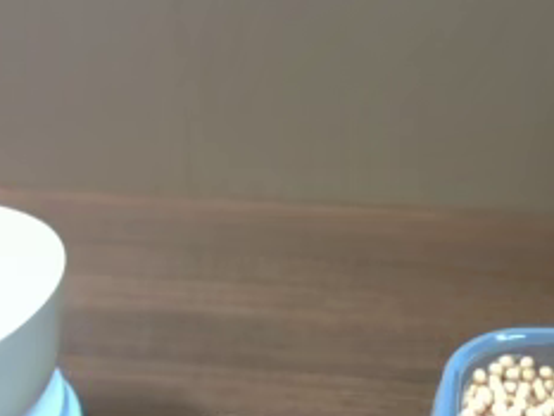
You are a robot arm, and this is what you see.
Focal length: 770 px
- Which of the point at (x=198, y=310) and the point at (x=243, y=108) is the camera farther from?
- the point at (x=243, y=108)
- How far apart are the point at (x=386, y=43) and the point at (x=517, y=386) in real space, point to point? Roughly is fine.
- 13 in
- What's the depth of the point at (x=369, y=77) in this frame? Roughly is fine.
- 23 in
